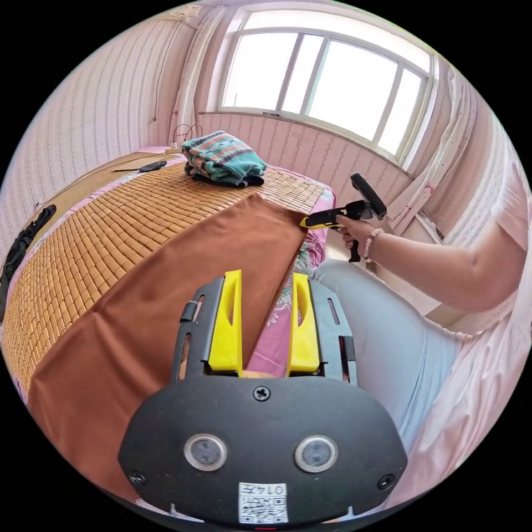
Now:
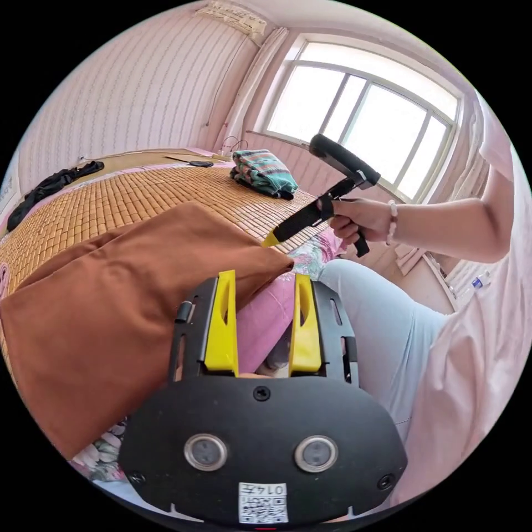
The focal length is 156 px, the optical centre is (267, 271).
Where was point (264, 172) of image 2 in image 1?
[221, 160]
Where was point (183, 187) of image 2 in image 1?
[131, 212]
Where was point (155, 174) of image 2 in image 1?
[103, 201]
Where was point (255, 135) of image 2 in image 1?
[210, 115]
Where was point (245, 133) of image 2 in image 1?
[199, 116]
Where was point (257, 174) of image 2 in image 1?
[213, 166]
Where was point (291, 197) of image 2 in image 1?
[261, 182]
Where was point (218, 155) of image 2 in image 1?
[171, 148]
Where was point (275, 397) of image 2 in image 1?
on the gripper
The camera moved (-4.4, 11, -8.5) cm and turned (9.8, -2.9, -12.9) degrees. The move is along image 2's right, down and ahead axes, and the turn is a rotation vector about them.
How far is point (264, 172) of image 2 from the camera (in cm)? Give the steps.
Match in image 1: (221, 160)
Lens distortion: too large to triangulate
Estimated depth ≈ 64.4 cm
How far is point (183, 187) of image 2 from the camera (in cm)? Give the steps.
Match in image 1: (131, 212)
Lens distortion: too large to triangulate
Estimated depth ≈ 49.7 cm
